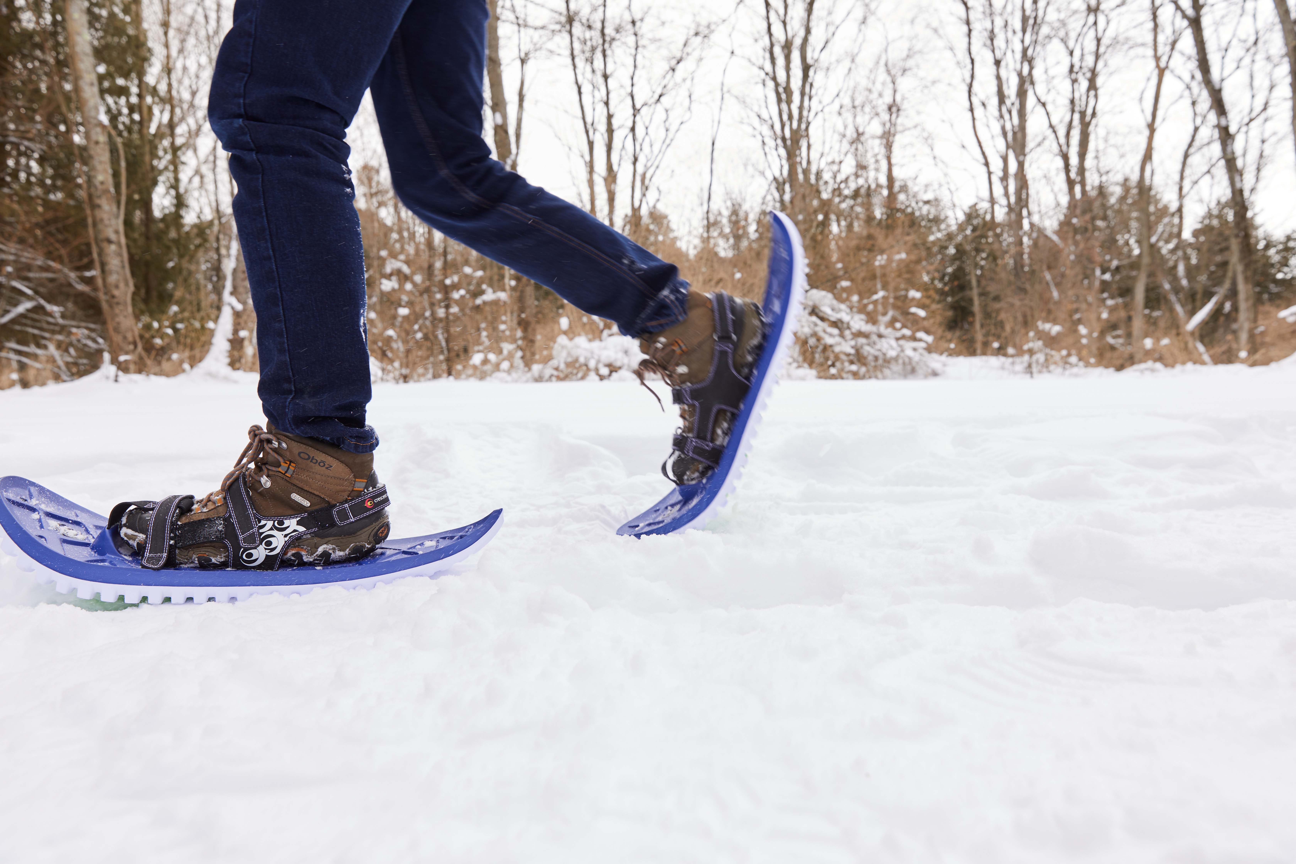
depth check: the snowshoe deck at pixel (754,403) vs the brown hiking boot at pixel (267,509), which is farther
the snowshoe deck

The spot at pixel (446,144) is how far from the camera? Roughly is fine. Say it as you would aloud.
nine hundred sixty-one millimetres

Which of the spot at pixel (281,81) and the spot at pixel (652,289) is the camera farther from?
the spot at pixel (652,289)

